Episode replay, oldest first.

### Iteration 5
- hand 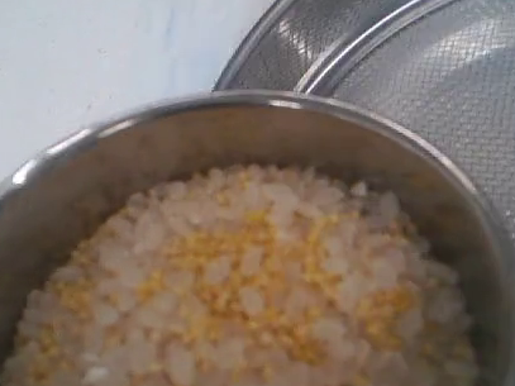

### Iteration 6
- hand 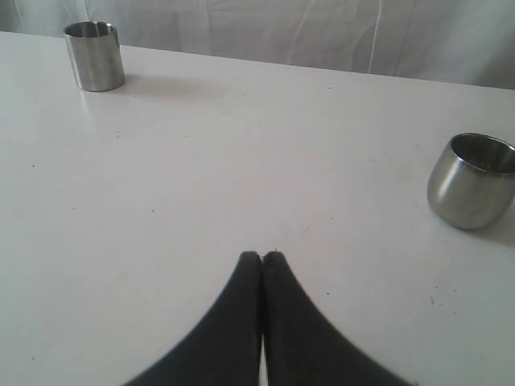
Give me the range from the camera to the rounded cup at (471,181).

Seen from the camera, the rounded cup at (471,181) lies at a depth of 35.7 centimeters.


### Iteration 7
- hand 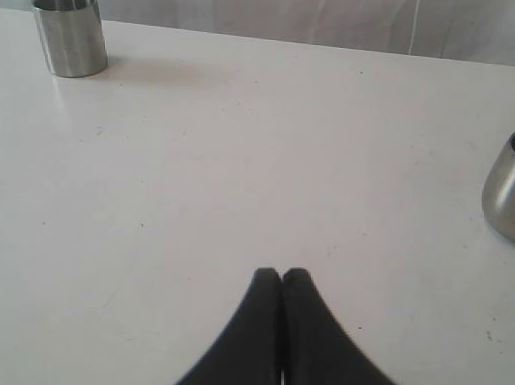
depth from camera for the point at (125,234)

The camera is separated from the point at (125,234) by 38.4 centimeters.

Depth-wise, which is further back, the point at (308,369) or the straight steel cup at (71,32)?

When the point at (308,369) and the straight steel cup at (71,32) are compared by camera distance, the farther is the straight steel cup at (71,32).

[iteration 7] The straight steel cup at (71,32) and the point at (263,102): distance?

From the straight steel cup at (71,32) to the point at (263,102) it is 23.3 centimeters.

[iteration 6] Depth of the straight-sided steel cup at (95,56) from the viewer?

Measured from the camera, the straight-sided steel cup at (95,56) is 56.7 centimeters away.


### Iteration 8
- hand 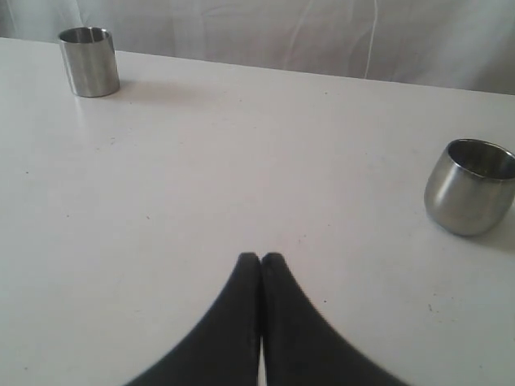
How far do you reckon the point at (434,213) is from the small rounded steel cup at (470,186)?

Between the point at (434,213) and the small rounded steel cup at (470,186), the distance is 5.1 centimeters.

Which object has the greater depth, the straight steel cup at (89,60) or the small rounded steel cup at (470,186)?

Looking at the straight steel cup at (89,60) and the small rounded steel cup at (470,186), the one further back is the straight steel cup.


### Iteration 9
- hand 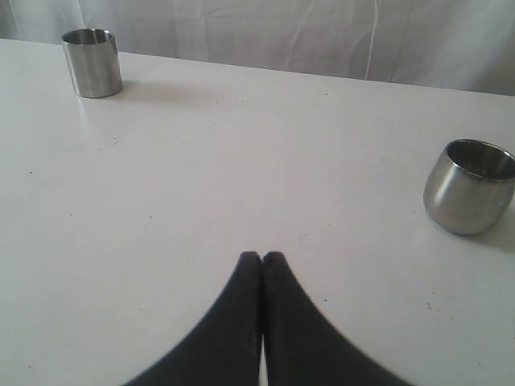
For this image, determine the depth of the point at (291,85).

The point at (291,85) has a depth from the camera of 70.1 centimeters.

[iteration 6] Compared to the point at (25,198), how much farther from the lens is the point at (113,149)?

The range offset of the point at (113,149) beyond the point at (25,198) is 8.1 centimeters.

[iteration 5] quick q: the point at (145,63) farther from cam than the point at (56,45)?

No.

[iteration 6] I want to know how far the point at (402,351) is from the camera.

The point at (402,351) has a depth from the camera of 28.5 centimeters.

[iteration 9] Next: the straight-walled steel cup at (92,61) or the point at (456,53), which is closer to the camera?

Of the straight-walled steel cup at (92,61) and the point at (456,53), the lower depth value goes to the straight-walled steel cup at (92,61).

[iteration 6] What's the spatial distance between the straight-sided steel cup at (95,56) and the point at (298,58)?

Going straight from the straight-sided steel cup at (95,56) to the point at (298,58) covers 39.6 centimeters.

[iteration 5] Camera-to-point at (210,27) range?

The image puts the point at (210,27) at a depth of 31.5 centimeters.

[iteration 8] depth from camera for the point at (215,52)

The depth at the point at (215,52) is 81.0 centimeters.

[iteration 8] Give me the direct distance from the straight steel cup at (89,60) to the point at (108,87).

The straight-line distance between the straight steel cup at (89,60) and the point at (108,87) is 5.1 centimeters.

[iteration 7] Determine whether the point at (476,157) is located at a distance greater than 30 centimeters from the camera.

Yes.

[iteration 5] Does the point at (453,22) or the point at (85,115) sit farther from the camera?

Between the point at (453,22) and the point at (85,115), the more distant from the lens is the point at (85,115).

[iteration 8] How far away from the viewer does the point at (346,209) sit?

From the lens, the point at (346,209) is about 42.2 centimeters away.

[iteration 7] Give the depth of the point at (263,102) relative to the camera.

The distance between the lens and the point at (263,102) is 57.8 centimeters.

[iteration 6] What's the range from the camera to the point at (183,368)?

The image puts the point at (183,368) at a depth of 6.3 centimeters.

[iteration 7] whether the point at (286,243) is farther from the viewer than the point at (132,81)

No.

